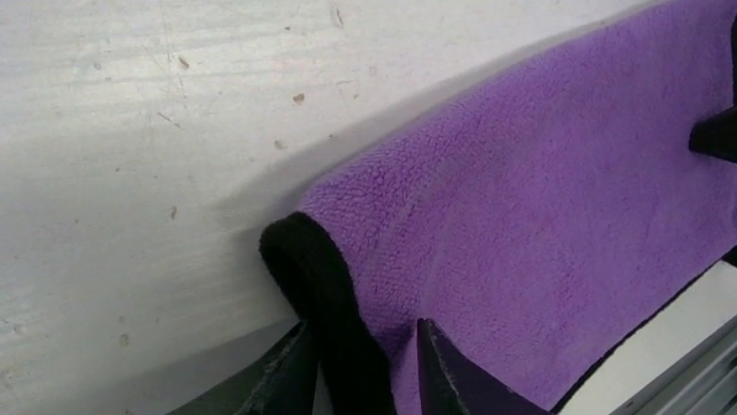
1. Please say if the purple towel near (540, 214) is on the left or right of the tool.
Right, judging by the image.
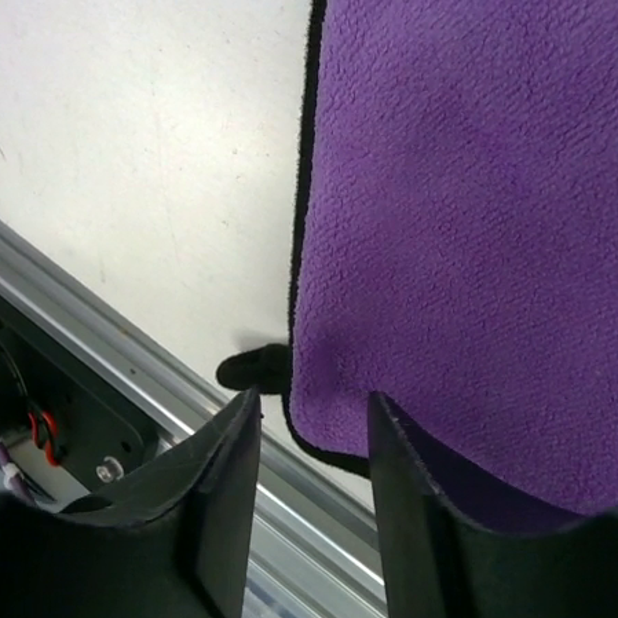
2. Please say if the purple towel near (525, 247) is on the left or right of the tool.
Right, judging by the image.
